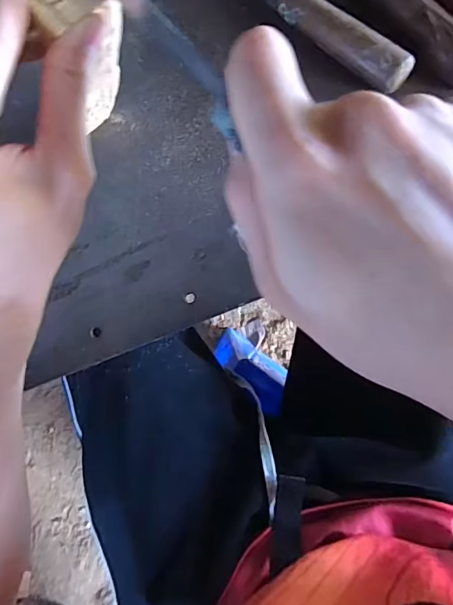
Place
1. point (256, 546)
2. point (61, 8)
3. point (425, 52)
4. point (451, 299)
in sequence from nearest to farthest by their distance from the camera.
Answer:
point (451, 299) → point (61, 8) → point (425, 52) → point (256, 546)

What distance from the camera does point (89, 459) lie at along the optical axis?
1.518 feet

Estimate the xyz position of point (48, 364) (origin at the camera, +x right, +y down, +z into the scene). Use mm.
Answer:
(-123, 41, 310)

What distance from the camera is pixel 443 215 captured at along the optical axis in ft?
0.39

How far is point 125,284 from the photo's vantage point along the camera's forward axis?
12.55 inches

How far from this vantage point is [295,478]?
434mm

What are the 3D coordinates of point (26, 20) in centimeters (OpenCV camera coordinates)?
(-7.3, -10.3, 14.8)

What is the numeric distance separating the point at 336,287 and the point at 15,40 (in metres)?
0.14

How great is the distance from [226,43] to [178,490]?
15.31 inches

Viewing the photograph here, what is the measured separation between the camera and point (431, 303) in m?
0.12

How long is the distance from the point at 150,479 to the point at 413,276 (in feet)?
1.22

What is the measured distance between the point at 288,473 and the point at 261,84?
37.5cm

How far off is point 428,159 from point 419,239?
0.02 meters

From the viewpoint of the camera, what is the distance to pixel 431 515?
0.42 metres

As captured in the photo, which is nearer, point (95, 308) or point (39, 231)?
point (39, 231)

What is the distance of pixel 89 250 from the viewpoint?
320 mm

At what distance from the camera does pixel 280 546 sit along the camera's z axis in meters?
0.42

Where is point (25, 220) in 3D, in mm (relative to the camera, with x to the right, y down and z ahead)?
(-77, -32, 165)

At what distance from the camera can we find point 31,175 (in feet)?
0.53

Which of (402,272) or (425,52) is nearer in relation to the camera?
(402,272)

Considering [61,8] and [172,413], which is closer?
[61,8]

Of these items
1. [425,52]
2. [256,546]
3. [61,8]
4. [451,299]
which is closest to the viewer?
[451,299]
